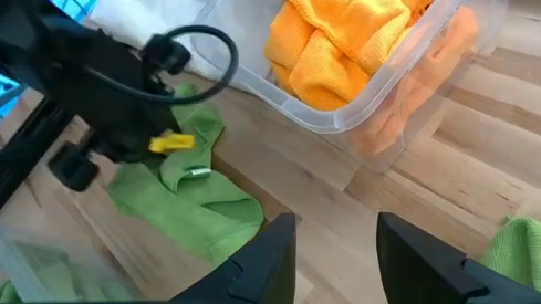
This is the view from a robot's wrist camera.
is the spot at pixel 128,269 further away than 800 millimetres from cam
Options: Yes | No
No
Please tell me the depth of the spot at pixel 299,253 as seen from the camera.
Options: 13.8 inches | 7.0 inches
13.8 inches
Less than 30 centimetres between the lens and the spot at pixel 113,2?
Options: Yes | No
No
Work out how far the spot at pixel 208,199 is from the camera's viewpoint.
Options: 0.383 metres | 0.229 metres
0.383 metres
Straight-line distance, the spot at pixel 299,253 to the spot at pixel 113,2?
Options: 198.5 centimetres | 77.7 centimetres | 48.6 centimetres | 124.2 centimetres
48.6 centimetres
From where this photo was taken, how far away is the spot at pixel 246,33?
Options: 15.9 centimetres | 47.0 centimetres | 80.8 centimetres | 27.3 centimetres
47.0 centimetres
